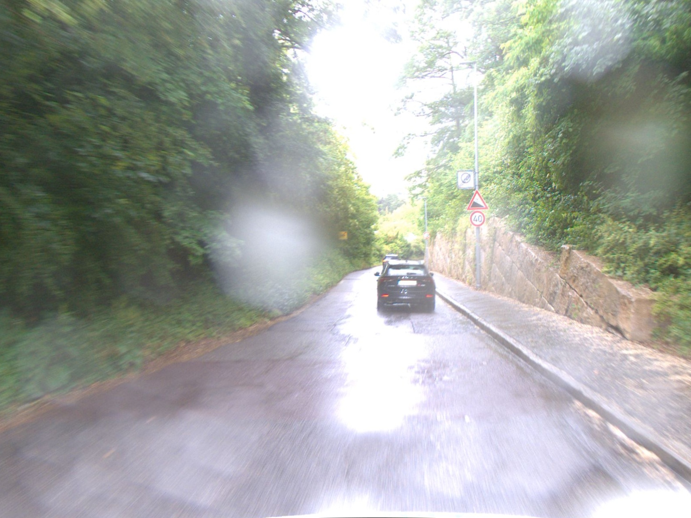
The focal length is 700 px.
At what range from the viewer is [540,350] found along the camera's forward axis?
10.3 m

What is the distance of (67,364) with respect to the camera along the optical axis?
8377mm

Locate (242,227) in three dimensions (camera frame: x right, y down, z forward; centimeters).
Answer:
(-297, -85, 2014)

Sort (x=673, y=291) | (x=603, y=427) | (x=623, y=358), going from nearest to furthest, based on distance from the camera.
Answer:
1. (x=603, y=427)
2. (x=623, y=358)
3. (x=673, y=291)

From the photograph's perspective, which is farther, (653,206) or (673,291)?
(653,206)

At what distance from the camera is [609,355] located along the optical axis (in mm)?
9288

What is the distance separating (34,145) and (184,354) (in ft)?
12.8

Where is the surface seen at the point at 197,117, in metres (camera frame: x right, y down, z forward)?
(-2.90, -2.64, 13.75)

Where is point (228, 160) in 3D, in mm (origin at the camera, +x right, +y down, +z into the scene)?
(-2514, -2027, 15111)

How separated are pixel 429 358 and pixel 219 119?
235 inches

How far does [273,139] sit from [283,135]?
0.51 metres

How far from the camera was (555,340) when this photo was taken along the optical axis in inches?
430

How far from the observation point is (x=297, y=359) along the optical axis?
1051 cm

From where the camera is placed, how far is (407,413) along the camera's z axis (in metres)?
6.81

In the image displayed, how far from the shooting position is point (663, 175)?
1682 cm

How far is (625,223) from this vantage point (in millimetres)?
12973

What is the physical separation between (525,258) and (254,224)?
7496 mm

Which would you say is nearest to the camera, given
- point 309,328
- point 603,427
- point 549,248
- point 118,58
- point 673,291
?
point 603,427

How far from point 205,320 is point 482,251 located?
16.9m

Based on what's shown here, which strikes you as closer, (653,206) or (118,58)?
(118,58)

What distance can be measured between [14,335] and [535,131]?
14.8 metres

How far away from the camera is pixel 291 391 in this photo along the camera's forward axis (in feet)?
26.6
